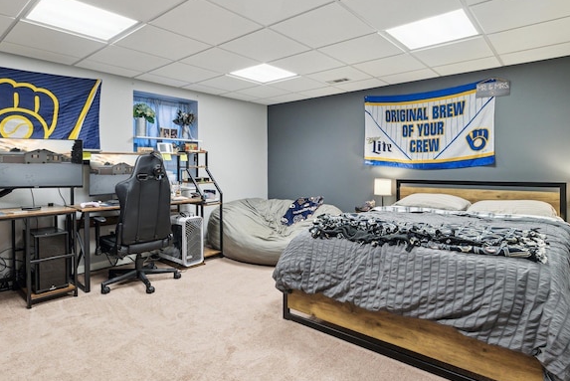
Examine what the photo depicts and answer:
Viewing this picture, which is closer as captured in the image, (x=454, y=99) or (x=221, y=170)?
(x=454, y=99)

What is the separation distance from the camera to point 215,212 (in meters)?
5.03

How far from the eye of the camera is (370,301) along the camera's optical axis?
215cm

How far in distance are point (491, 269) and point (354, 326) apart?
934mm

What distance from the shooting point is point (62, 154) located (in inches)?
138

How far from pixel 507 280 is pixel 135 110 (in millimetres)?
4285

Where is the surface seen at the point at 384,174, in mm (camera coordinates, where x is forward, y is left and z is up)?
(4935, -1409, 229)

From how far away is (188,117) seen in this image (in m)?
4.96

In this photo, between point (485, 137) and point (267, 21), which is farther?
point (485, 137)

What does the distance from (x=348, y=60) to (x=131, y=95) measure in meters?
2.70

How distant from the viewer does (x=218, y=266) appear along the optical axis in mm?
4282

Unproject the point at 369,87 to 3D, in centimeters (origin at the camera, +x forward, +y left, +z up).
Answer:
(487, -119, 146)

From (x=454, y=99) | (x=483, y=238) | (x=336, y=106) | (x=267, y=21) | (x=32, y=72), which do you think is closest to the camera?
(x=483, y=238)

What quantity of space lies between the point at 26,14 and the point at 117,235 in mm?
1868

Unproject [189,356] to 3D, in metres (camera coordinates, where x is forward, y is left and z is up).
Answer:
(2.23, 0.60, -1.05)

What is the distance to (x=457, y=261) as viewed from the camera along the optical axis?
198cm

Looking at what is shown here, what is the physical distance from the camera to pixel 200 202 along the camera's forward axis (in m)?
4.44

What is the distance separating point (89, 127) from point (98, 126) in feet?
0.39

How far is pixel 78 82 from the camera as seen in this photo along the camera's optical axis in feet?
12.7

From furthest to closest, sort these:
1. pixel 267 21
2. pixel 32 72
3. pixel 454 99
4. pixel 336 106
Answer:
pixel 336 106 → pixel 454 99 → pixel 32 72 → pixel 267 21

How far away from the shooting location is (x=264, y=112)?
6.28 meters

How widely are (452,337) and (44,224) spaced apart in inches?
153

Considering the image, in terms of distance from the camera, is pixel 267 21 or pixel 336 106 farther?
pixel 336 106
